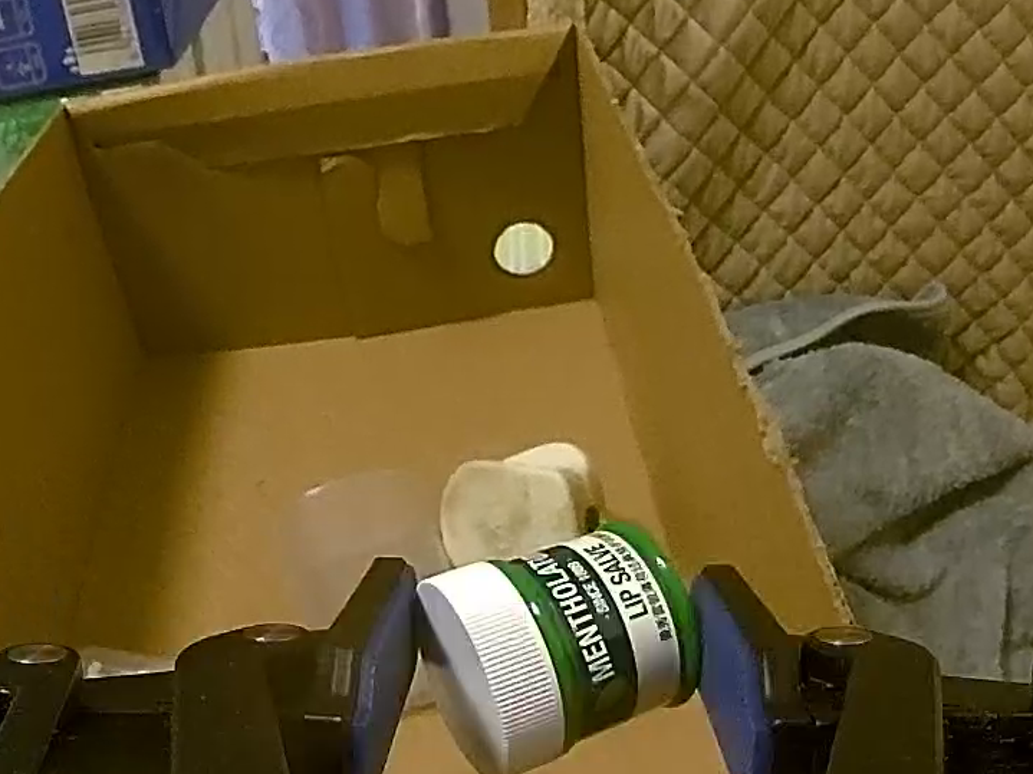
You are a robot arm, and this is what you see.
> Imagine someone sliding the grey towel located at (928,488) over to the white lid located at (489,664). Right or left, in the image?
1. right 2. left
2
> i need to know: does the white lid go farther from the camera or closer to the camera when it's moved to the grey towel located at (928,488)?
1. farther 2. closer
1
